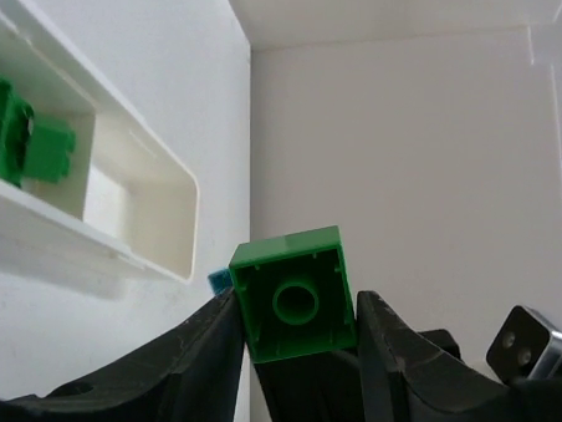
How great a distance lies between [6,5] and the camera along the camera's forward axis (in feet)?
0.800

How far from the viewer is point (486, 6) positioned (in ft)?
2.685

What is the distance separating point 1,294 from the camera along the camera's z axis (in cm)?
29.7

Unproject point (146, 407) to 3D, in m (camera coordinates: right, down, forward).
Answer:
(-0.018, 0.026, 0.064)

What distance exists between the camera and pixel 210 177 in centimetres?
66.2

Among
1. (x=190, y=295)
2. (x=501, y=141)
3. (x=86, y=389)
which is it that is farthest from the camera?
(x=501, y=141)

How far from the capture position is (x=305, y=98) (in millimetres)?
918

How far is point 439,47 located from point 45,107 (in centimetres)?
74.8

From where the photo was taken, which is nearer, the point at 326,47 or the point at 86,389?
the point at 86,389

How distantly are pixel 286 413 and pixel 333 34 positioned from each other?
80.6 centimetres

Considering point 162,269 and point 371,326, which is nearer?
point 371,326

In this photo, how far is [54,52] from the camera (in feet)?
0.904

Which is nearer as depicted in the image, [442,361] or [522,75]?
[442,361]

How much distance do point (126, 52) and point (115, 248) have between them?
0.754ft

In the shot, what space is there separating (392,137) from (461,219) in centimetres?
19.1

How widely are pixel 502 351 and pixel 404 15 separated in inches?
28.19

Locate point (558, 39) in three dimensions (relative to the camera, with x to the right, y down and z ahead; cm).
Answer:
(55.8, -34.6, 94.7)

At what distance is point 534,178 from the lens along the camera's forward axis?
80.7 centimetres

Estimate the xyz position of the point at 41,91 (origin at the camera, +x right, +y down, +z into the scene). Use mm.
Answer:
(-141, -70, 307)

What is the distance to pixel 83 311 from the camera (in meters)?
0.372

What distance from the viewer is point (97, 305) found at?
39.0cm

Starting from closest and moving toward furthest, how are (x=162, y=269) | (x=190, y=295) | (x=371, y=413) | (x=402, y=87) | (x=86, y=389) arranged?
(x=86, y=389) < (x=371, y=413) < (x=162, y=269) < (x=190, y=295) < (x=402, y=87)

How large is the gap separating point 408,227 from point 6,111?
66.4cm
